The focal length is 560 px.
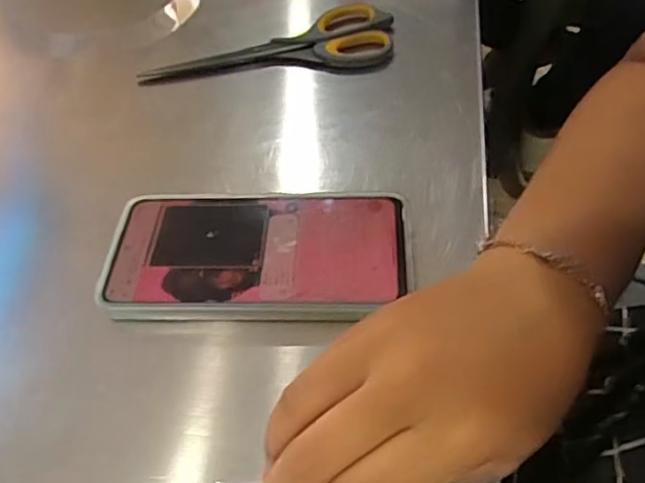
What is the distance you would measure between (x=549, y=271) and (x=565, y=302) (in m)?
0.013

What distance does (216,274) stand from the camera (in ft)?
0.995

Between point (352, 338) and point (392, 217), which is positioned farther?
point (392, 217)

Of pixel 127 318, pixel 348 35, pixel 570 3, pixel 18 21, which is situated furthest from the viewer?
pixel 570 3

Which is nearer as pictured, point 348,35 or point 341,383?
point 341,383

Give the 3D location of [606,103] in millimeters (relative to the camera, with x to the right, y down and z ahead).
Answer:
(155, -75, 305)

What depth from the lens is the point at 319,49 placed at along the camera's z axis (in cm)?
42.7

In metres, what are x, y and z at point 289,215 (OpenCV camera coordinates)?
(-0.019, -0.015, 0.325)

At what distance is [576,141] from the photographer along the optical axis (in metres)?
0.289

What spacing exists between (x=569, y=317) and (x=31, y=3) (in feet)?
2.998

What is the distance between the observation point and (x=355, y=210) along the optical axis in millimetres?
324

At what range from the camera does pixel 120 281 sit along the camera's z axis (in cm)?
30.6

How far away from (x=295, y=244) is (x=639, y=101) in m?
0.193

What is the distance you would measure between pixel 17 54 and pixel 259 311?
0.870 meters

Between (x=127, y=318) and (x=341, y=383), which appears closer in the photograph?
(x=341, y=383)

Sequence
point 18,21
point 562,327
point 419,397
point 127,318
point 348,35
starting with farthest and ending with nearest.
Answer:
1. point 18,21
2. point 348,35
3. point 127,318
4. point 562,327
5. point 419,397

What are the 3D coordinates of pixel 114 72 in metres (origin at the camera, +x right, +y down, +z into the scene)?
(-0.161, -0.130, 0.432)

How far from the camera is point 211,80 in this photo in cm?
43.6

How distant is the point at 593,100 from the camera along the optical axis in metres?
0.321

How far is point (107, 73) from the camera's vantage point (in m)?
0.432

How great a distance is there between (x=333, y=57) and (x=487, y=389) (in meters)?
0.306

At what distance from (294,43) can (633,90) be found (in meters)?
0.247

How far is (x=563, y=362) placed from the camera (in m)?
0.201
